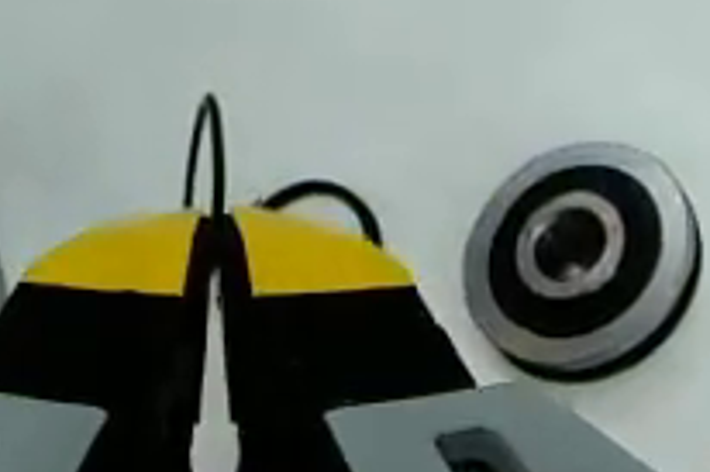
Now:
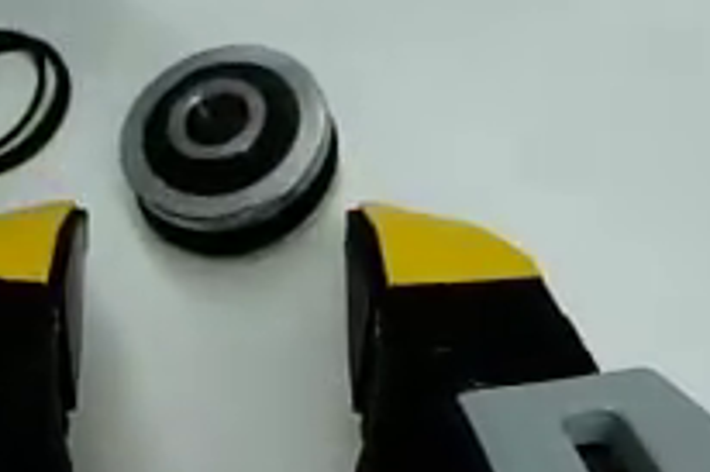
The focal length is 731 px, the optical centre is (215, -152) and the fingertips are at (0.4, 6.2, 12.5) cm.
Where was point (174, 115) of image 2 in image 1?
[520, 248]
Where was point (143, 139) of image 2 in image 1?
[489, 288]
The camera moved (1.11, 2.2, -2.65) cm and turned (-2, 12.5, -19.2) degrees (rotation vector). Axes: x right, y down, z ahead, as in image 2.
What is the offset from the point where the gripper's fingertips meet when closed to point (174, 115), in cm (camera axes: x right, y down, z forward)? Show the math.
Match in image 1: (520, 248)
Lens distortion: too large to triangulate
Depth by eye ≈ 13.8 cm
Right of the camera ≈ -0.8 cm
Down from the camera ≈ 5.3 cm
From the fingertips = (right, down, depth) − fingertips = (-0.8, 5.3, 13.8) − (0.4, 6.2, 12.5) = (-1.2, -0.9, 1.3) cm
Between the fingers? maybe
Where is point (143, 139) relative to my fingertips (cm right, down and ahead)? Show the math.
Match in image 1: (489, 288)
Lens distortion: too large to triangulate
Depth by eye ≈ 13.7 cm
Right of the camera ≈ -1.4 cm
Down from the camera ≈ 5.8 cm
From the fingertips = (right, down, depth) − fingertips = (-1.4, 5.8, 13.7) − (0.4, 6.2, 12.5) = (-1.8, -0.4, 1.2) cm
Between the fingers? maybe
